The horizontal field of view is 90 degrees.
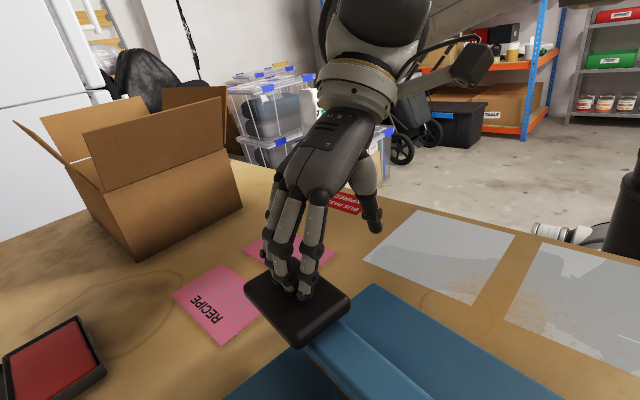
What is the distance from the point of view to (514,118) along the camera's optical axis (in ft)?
9.694

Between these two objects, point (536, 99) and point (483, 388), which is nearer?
point (483, 388)

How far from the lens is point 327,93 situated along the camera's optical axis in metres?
0.239

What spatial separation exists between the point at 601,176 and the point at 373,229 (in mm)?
2673

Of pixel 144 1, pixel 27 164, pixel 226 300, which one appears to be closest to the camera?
pixel 226 300

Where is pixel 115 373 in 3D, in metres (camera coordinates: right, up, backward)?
(-0.206, -0.175, -0.320)

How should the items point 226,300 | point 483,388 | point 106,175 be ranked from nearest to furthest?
point 483,388 < point 226,300 < point 106,175

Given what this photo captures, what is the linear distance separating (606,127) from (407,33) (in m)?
3.775

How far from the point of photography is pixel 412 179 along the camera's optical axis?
2571mm

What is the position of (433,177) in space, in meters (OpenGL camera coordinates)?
(0.909, 0.180, -2.547)

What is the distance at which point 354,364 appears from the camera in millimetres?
209

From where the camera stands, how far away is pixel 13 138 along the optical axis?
917mm

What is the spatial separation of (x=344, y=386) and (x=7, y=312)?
49.7 centimetres

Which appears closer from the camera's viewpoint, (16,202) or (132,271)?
(132,271)

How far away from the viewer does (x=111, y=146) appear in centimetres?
40.6

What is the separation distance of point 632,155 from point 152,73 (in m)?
3.705

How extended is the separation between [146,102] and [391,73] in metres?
2.737

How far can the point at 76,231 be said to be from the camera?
62.6 cm

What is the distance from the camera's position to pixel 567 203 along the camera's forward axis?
1.959m

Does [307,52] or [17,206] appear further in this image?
[307,52]

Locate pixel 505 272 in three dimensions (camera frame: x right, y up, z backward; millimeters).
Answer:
(212, -83, -364)

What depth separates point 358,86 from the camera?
22.7 centimetres

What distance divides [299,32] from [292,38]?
18.0 cm
